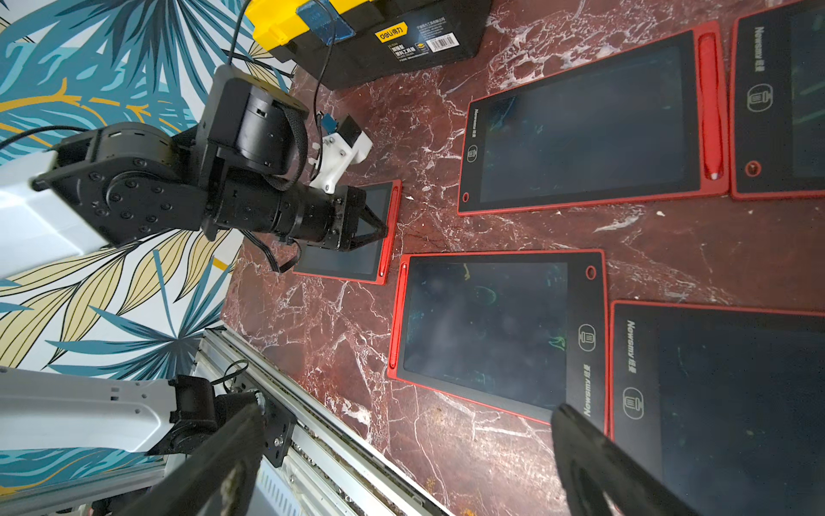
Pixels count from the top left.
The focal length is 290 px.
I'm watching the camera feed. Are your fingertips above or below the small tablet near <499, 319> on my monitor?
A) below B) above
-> A)
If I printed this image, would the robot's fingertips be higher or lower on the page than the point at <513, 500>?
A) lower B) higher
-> B)
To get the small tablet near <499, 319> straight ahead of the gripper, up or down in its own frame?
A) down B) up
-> A)
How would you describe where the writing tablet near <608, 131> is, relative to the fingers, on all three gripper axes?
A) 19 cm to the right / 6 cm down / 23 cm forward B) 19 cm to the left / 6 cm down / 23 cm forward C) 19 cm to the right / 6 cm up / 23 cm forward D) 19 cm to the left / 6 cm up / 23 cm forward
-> C)
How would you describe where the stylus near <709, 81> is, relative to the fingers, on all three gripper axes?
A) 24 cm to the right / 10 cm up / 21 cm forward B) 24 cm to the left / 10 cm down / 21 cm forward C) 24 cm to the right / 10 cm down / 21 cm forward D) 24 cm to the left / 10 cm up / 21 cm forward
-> A)
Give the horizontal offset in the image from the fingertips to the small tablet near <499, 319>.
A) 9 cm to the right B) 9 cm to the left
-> A)
